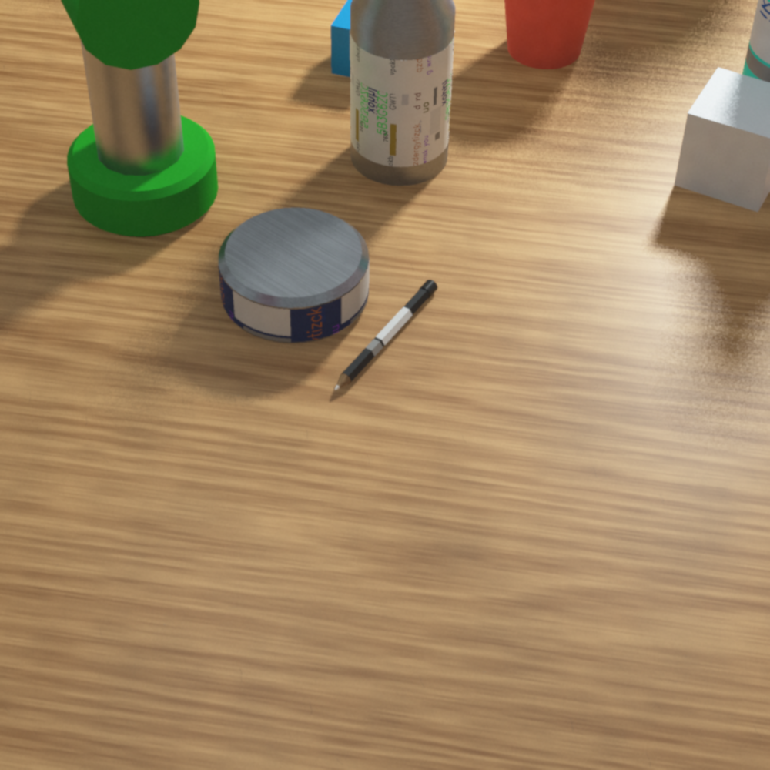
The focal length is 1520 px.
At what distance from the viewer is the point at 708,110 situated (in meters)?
0.918

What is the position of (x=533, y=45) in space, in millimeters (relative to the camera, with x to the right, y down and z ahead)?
(101, -230, 1028)

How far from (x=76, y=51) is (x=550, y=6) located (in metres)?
0.326

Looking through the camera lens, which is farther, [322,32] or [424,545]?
[322,32]

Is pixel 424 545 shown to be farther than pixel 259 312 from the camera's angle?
No

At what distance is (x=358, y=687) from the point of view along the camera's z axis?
2.283 ft

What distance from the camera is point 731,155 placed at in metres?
0.921

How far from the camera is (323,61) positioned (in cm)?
104.5

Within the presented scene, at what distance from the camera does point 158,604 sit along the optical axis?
727mm

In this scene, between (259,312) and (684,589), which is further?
(259,312)

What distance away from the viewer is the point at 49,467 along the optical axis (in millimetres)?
786

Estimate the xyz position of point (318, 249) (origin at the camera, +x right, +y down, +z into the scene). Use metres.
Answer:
(-0.037, -0.076, 0.854)

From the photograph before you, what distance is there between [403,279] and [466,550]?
0.202m

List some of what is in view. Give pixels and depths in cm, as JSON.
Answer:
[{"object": "can", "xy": [294, 275], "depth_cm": 83.9}]

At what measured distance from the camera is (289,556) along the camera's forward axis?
29.44 inches

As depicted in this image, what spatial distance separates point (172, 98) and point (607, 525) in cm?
35.3

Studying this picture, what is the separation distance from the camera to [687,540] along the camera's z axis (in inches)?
29.84

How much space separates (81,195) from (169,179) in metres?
0.055
